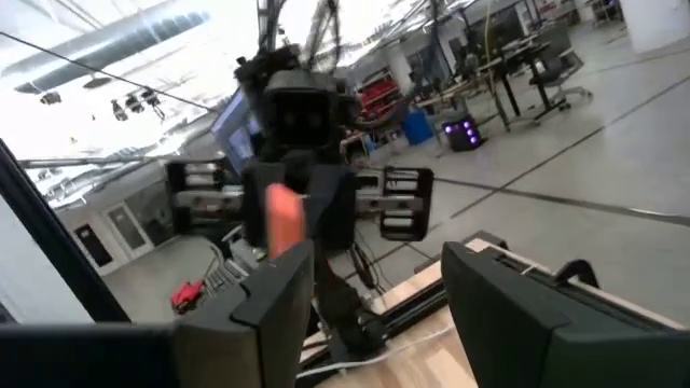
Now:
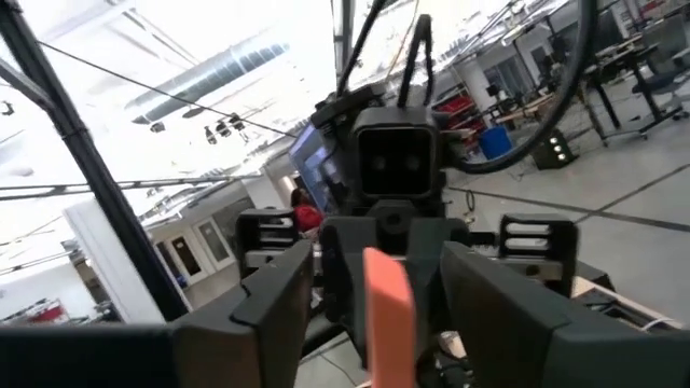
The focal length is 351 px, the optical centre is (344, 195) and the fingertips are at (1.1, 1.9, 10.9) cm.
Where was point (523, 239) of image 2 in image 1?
[399, 182]
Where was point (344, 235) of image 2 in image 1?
[259, 177]
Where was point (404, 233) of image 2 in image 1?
[308, 177]
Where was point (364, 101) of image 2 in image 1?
[284, 60]
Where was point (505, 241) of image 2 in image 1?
[386, 184]
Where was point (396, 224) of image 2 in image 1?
[301, 170]
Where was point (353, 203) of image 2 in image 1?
[268, 152]
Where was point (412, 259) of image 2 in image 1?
[312, 196]
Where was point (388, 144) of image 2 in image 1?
[297, 104]
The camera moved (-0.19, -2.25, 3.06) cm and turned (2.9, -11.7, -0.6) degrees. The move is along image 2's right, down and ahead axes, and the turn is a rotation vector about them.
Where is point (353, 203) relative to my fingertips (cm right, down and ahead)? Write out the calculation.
Match in image 1: (268, 152)
Lens distortion: small
Without the rotation = (268, 152) rotated by (-2.9, 11.7, 0.6) degrees = (341, 170)
Parallax in y = 170 - 203 = -33 px
Pixels from centre = 170 - 195 = -25 px
Depth = (focal length * move down - pixels from centre * move ahead) / parallax = (351 * (-2.25) - (-25) * 3.06) / (-33) = (-789.75 - (-76.5)) / (-33) = -713.25 / (-33) = 21.6 cm
Right of the camera = (x - centre x) * depth / focal length = (353 - 344) * 21.6 / 351 = 0.6 cm
Down from the camera = (y - centre y) * depth / focal length = (203 - 195) * 21.6 / 351 = 0.5 cm
From the fingertips = (right, down, depth) - fingertips = (0.6, 0.5, 21.6) - (1.1, 1.9, 10.9) = (-0.5, -1.4, 10.7) cm
If I closed now, would that point be between the fingertips? no
